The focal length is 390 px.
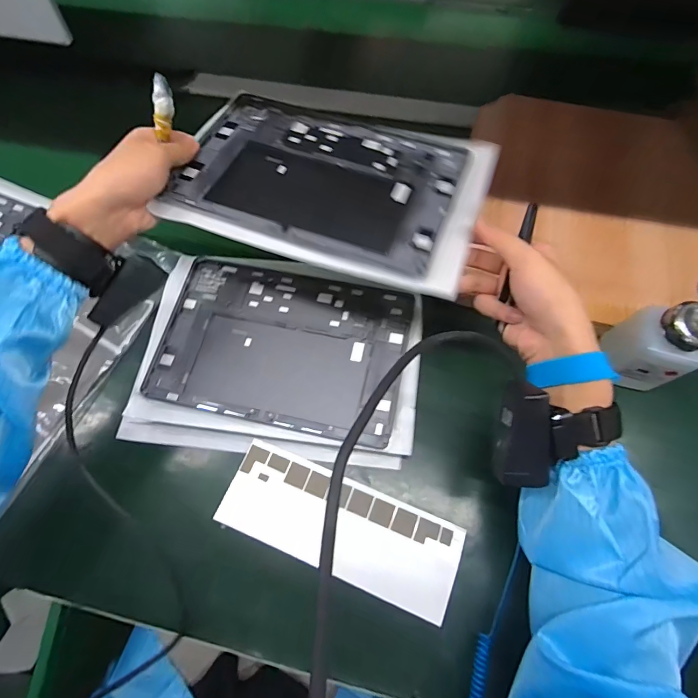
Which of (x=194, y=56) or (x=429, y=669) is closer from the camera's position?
(x=429, y=669)

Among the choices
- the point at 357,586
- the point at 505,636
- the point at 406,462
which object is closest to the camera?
the point at 505,636

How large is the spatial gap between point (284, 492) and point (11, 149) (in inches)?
38.70

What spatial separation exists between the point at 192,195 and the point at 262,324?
14.1 cm

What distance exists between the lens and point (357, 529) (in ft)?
1.20

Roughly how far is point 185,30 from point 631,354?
1.26m

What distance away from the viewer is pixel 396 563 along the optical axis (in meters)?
0.35

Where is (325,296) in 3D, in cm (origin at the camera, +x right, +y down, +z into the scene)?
(-2.6, -5.8, 43.6)

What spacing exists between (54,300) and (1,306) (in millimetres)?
32

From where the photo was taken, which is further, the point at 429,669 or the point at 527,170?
the point at 527,170

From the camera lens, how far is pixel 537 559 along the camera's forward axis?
28.5 centimetres

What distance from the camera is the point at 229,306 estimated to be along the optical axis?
43.7cm

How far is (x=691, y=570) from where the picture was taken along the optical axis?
0.26 metres

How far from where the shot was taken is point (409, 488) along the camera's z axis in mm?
376

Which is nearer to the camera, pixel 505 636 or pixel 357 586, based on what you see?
pixel 505 636

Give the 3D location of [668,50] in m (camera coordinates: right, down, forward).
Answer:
(0.548, -0.512, 0.676)

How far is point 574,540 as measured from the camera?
265 mm

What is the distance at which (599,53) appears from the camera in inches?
28.77

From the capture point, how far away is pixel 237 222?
0.35 metres

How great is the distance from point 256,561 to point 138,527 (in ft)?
0.42

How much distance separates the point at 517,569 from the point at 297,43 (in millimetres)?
1373

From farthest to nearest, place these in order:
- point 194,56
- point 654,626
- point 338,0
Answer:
point 194,56 > point 338,0 > point 654,626

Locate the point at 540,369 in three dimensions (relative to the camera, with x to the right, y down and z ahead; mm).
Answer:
(145, 16, 298)
